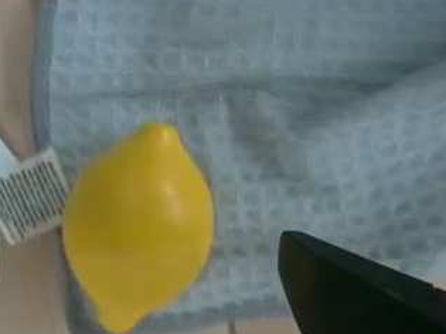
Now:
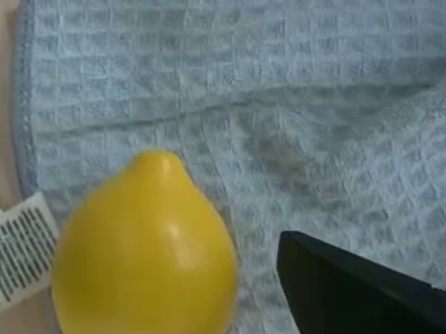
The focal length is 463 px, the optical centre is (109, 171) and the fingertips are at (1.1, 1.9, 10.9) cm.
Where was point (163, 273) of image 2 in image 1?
[156, 228]
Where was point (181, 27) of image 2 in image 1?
[187, 15]
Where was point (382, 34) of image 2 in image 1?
[355, 38]
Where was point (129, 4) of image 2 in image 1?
out of view
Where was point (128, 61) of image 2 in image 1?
[137, 40]
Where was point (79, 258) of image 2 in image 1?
[86, 211]
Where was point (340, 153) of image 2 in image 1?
[307, 135]
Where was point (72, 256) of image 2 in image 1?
[80, 209]
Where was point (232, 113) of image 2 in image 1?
[222, 93]
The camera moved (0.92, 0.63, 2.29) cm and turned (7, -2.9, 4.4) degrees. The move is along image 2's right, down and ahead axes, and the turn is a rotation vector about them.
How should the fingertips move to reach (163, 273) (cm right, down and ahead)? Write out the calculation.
In image 1: (156, 228)
Lens distortion: small
Without the rotation = (156, 228) rotated by (-7, 2.9, -4.4) degrees = (188, 282)
Disparity in x = 188 − 163 = 25 px
Pixels from centre = 188 − 109 = 79 px
Depth = (focal length × move right − pixels from centre × move ahead) ÷ disparity = (463 × 0.92 − 79 × 2.29) ÷ 25 = (425.96 − 180.91) ÷ 25 = 245.05 ÷ 25 = 9.8 cm
Right of the camera = (x − centre x) × depth ÷ focal length = (163 − 109) × 9.8 ÷ 463 = 1.1 cm
Down from the camera = (y − centre y) × depth ÷ focal length = (273 − 171) × 9.8 ÷ 463 = 2.2 cm
From the fingertips = (right, down, depth) − fingertips = (1.1, 2.2, 9.8) − (1.1, 1.9, 10.9) = (0.0, 0.3, -1.1) cm
Would closing now pinch that exact spot? yes
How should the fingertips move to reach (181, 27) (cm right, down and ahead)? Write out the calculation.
In image 1: (187, 15)
Lens distortion: small
Without the rotation = (187, 15) rotated by (-7, 2.9, -4.4) degrees = (198, 68)
Disparity in y = 68 − 27 = 41 px
Pixels from centre = 68 − 171 = -103 px
Depth = (focal length × move down − pixels from centre × move ahead) ÷ disparity = (463 × 0.63 − (-103) × 2.29) ÷ 41 = (291.69 − (-235.87)) ÷ 41 = 527.56 ÷ 41 = 12.9 cm
Right of the camera = (x − centre x) × depth ÷ focal length = (181 − 109) × 12.9 ÷ 463 = 2.0 cm
Down from the camera = (y − centre y) × depth ÷ focal length = (27 − 171) × 12.9 ÷ 463 = -4.0 cm
From the fingertips = (right, down, depth) − fingertips = (2.0, -4.0, 12.9) − (1.1, 1.9, 10.9) = (0.9, -5.9, 2.0) cm
Would closing now pinch that exact spot? no
